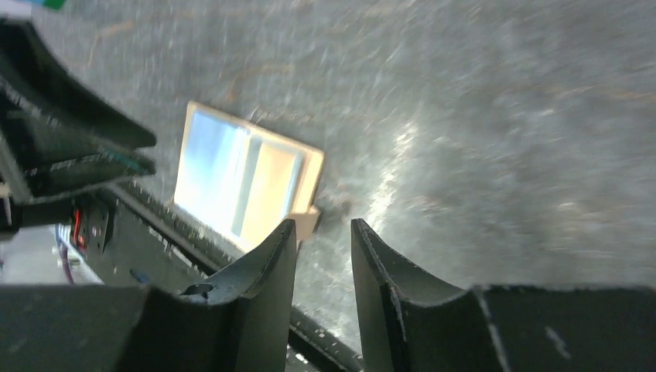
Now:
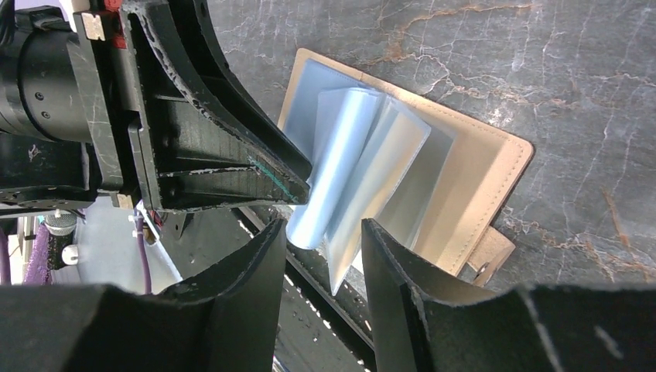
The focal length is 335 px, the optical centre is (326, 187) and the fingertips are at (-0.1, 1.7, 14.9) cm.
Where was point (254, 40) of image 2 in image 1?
[144, 91]
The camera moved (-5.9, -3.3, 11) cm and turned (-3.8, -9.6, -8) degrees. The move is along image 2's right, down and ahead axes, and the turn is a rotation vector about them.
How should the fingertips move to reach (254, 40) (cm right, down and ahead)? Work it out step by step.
Same point in image 1: (144, 91)
Lens distortion: small
Corrected for the turn = (144, 91) rotated by (3.8, 9.6, 8) degrees = (223, 54)
Shift in x = 223 − 254 = -31 px
Pixels from centre = 223 − 326 = -103 px
Depth = (focal length × move right − pixels from centre × move ahead) / shift = (335 × (-5.9) − (-103) × 11) / (-31) = (-1976.5 − (-1133)) / (-31) = -843.5 / (-31) = 27.2 cm
Right of the camera = (x − centre x) × depth / focal length = (254 − 326) × 27.2 / 335 = -5.8 cm
Down from the camera = (y − centre y) × depth / focal length = (40 − 187) × 27.2 / 335 = -11.9 cm
Offset = (right, down, depth) − fingertips = (-5.8, -11.9, 27.2) − (-0.1, 1.7, 14.9) = (-5.7, -13.6, 12.3) cm
Between the fingers? no
